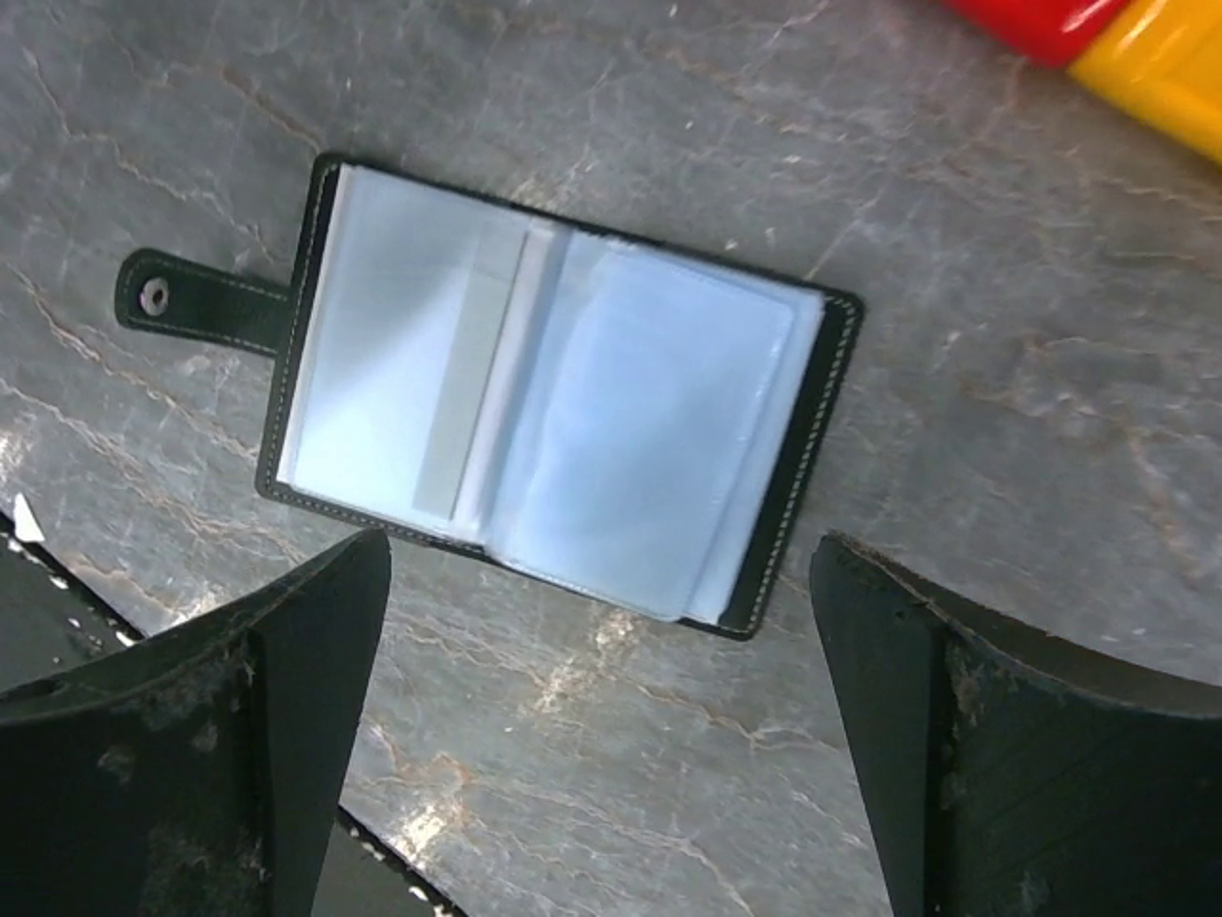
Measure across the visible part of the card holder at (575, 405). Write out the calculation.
Actual size ~ 18.5 cm
Edges: (127, 263), (808, 473)
Apparent size = sqrt((808 - 127)**2 + (473 - 263)**2) = 713 px
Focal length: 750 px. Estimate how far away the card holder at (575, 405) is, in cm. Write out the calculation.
Distance = focal length * actual size / apparent size = 750 * 18.5 / 713 = 19.5 cm
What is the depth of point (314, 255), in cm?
21.3
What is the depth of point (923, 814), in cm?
9.9
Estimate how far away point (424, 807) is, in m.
0.247
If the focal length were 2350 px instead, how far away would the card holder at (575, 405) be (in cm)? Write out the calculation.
Distance = focal length * actual size / apparent size = 2350 * 18.5 / 713 = 61.0 cm
